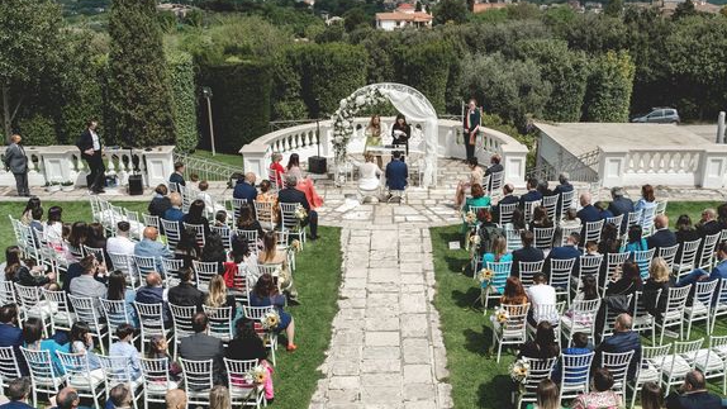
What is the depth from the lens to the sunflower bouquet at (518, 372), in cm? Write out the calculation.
Edge pixels: (520, 358), (520, 383)
Real size parallel to the image plane ≈ 29.6 cm
Apparent size = 383 - 358 = 25 px
Focal length ≈ 730 px
Depth = focal length × real size / apparent size = 730 × 29.6 / 25 = 864.3 cm
